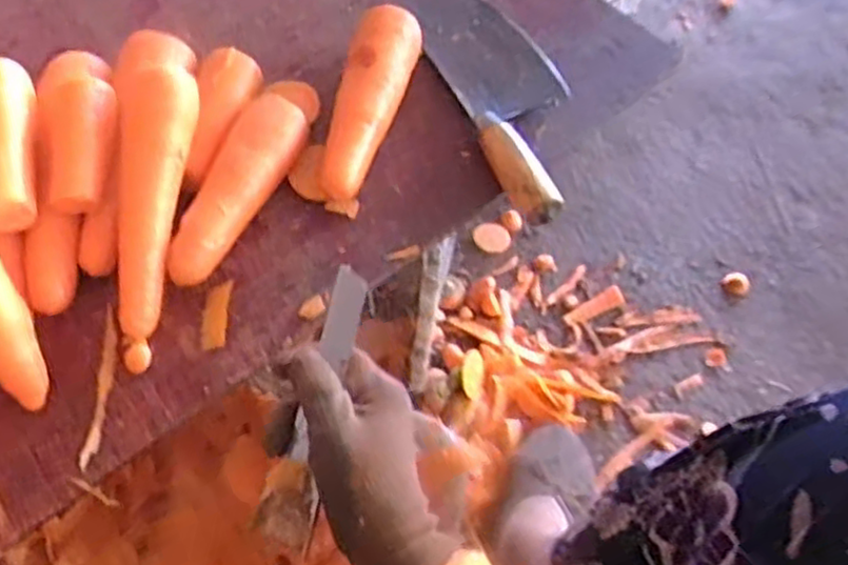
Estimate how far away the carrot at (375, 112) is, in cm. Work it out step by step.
Edges: (402, 7), (328, 200)
Actual size ~ 16.2 cm
Apparent size = sqrt((402 - 328)**2 + (200 - 7)**2) = 207 px
Focal length ~ 730 px
Depth = focal length * actual size / apparent size = 730 * 16.2 / 207 = 57.1 cm
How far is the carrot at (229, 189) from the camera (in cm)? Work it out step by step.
Edges: (290, 100), (175, 284)
Actual size ~ 16.1 cm
Apparent size = sqrt((290 - 175)**2 + (284 - 100)**2) = 217 px
Depth = focal length * actual size / apparent size = 730 * 16.1 / 217 = 54.2 cm
